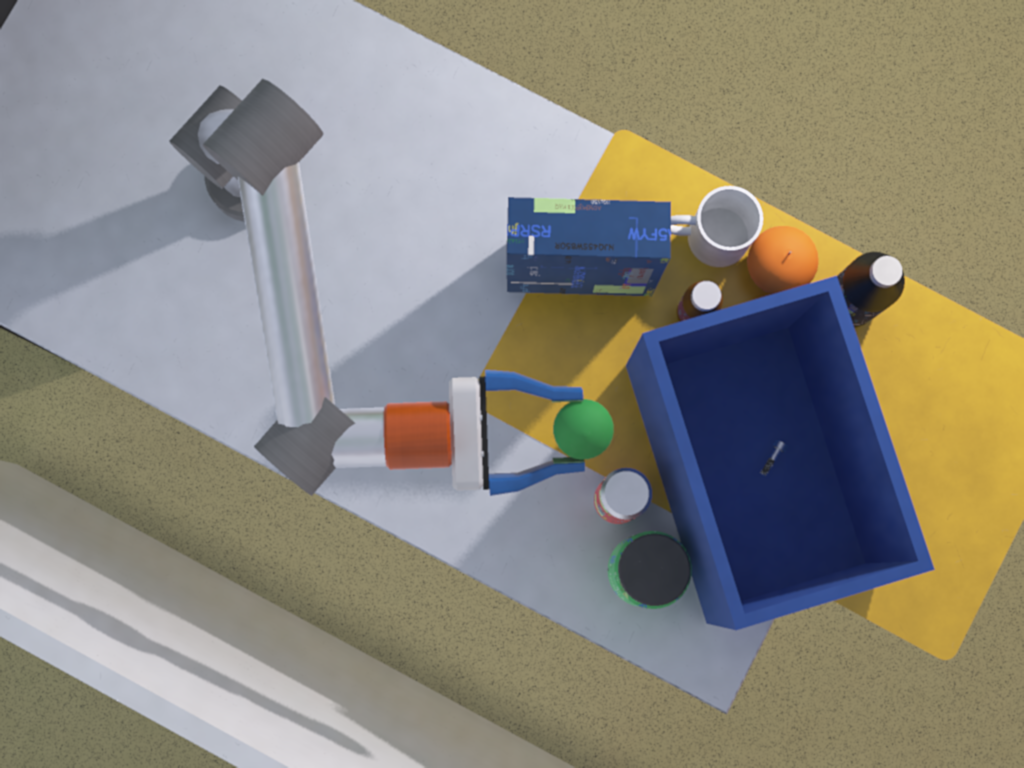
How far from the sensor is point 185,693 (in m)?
1.328

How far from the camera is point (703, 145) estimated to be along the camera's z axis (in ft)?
8.638

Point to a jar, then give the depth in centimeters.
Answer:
(650,570), 151.8 centimeters

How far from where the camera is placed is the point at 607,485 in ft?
5.017

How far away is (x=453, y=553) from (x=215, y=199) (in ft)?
1.562

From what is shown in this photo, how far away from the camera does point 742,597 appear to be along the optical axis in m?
1.644

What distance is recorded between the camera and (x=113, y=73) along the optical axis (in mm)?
1726

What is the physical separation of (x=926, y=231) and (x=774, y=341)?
3.442 ft

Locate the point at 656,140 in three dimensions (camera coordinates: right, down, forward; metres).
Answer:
(0.255, -0.429, 2.634)

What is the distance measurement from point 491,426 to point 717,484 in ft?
0.852

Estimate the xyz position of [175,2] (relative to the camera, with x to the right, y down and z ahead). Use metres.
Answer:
(-0.391, -0.443, 1.737)

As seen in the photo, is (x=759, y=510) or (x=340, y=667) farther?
(x=340, y=667)

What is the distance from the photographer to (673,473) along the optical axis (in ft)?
5.066

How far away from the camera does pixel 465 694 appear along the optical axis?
8.233 feet

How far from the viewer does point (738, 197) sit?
164.1 centimetres

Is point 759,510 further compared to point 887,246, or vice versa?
point 887,246

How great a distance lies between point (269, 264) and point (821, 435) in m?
0.682

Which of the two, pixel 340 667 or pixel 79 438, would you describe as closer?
pixel 340 667

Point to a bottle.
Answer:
[699, 300]
